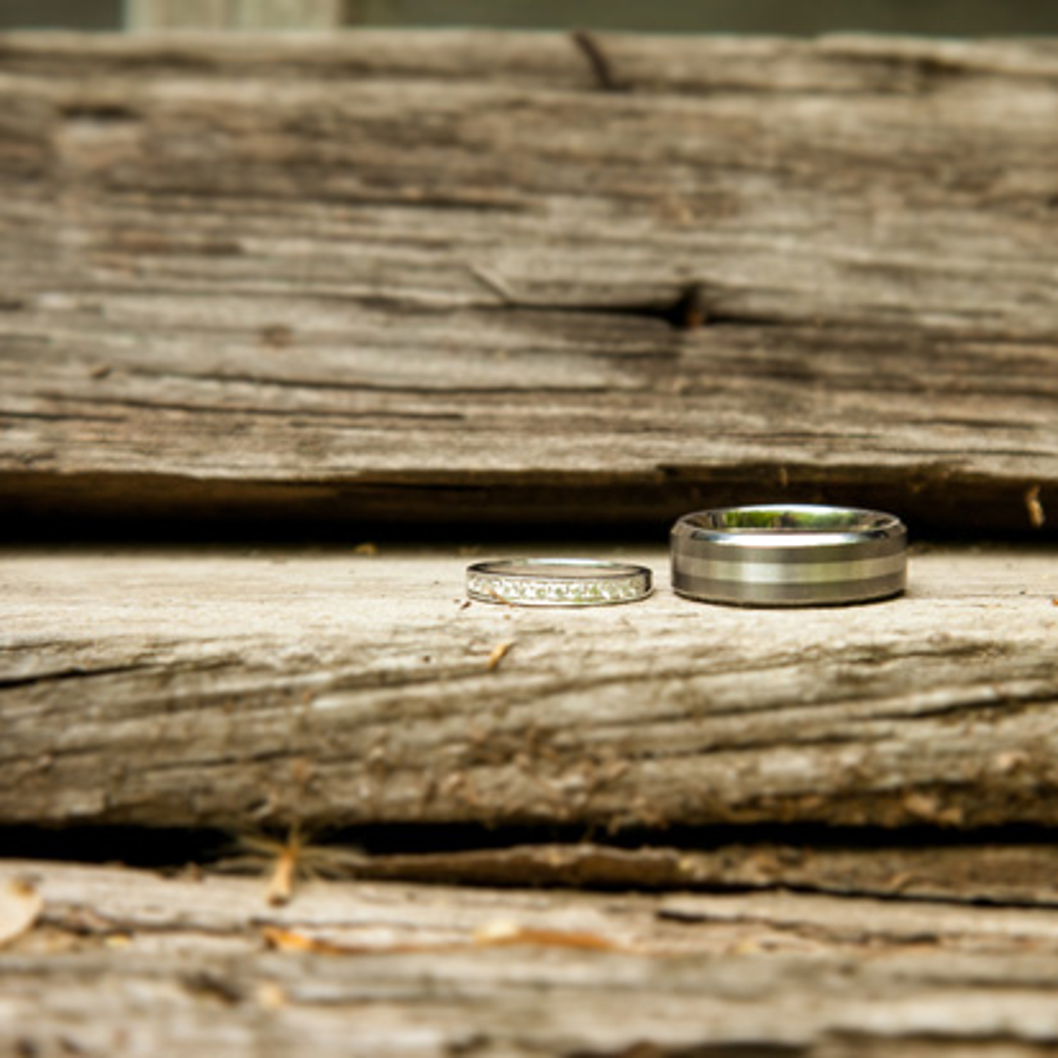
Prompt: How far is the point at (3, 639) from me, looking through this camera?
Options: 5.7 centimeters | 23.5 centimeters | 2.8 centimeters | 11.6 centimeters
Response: 11.6 centimeters

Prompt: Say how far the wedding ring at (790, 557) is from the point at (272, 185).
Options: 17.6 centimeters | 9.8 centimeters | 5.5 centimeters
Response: 9.8 centimeters

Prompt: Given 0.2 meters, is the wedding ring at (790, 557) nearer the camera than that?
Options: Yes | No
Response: Yes

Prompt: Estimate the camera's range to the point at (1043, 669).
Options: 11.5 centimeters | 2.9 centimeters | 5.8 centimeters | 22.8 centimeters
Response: 11.5 centimeters

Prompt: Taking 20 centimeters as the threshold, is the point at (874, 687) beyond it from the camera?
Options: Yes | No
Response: No

